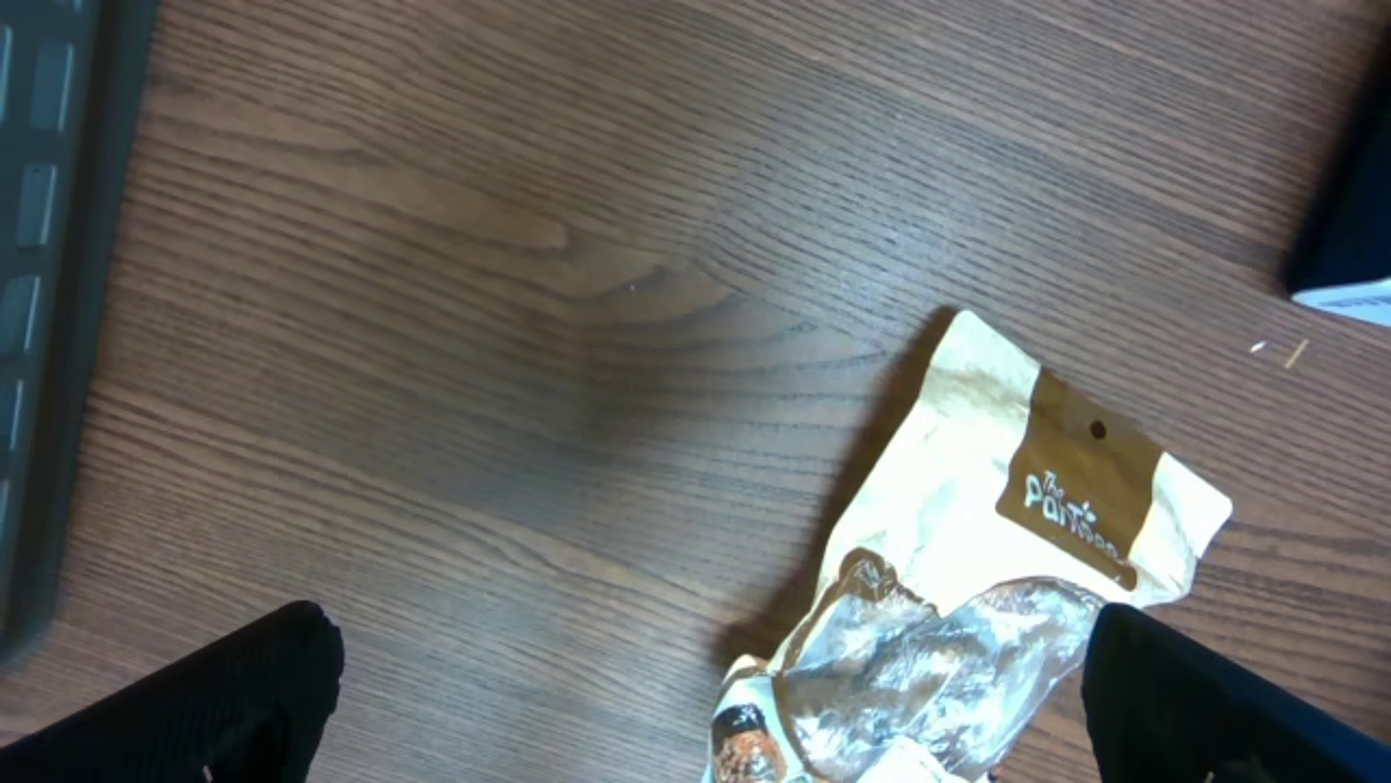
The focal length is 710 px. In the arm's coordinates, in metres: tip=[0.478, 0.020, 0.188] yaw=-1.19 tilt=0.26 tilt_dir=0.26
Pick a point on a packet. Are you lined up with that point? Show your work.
Packet: pixel (1026, 518)
Spot straight below the gripper: (681, 383)
Gap right in the picture ≈ 0.131 m
Gap up in the picture ≈ -0.045 m
Picture right, in the arm's axes = (cos(yaw), sin(yaw)) = (cos(-1.19), sin(-1.19)) = (0.372, -0.928)
Picture up, in the arm's axes = (-sin(yaw), cos(yaw)) = (0.928, 0.372)
Move = gap right · picture right + gap up · picture up = 0.131 · (0.372, -0.928) + (-0.045) · (0.928, 0.372) = (0.007, -0.138) m
Goal = tip + move = (0.478, 0.020) + (0.007, -0.138) = (0.485, -0.118) m
Length of the move = √(0.007² + (-0.138)²) = 0.138 m
Lined up (within 0.02 m)? 0.138 ≥ 0.02, so no
